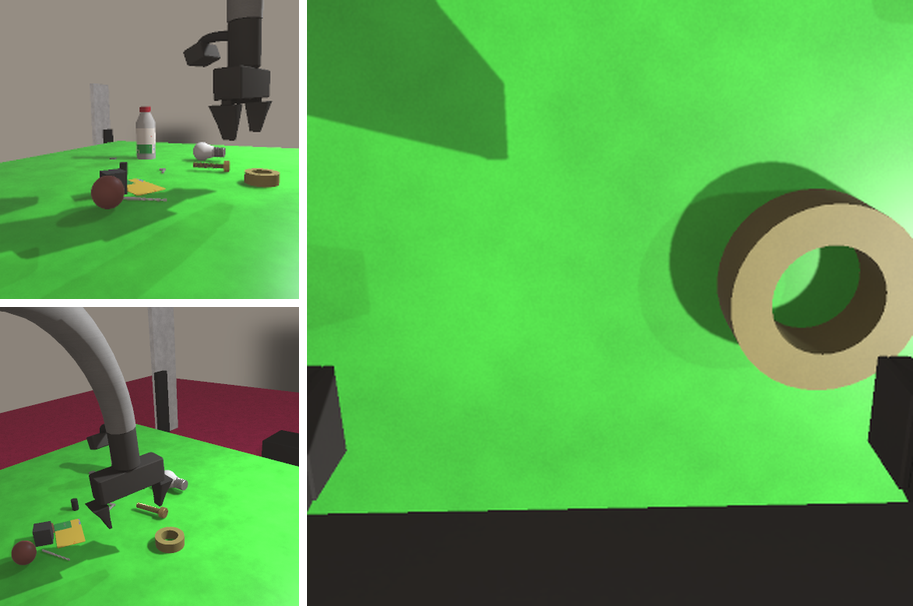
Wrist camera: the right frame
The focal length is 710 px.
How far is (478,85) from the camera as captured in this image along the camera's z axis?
18.5cm

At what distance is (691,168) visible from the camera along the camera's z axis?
0.642ft

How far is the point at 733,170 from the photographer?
0.645 feet

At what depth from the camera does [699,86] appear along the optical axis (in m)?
0.188

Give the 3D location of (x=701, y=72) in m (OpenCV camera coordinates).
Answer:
(0.024, -0.062, 0.186)

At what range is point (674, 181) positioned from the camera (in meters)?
0.197

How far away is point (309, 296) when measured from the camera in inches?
7.99

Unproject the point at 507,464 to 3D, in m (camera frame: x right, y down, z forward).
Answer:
(-0.032, 0.051, 0.227)

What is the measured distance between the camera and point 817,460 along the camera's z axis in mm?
234

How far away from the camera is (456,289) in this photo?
20.5 cm

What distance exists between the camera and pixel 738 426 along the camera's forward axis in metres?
0.227

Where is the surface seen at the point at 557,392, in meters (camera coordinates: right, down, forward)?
(-0.016, 0.027, 0.219)
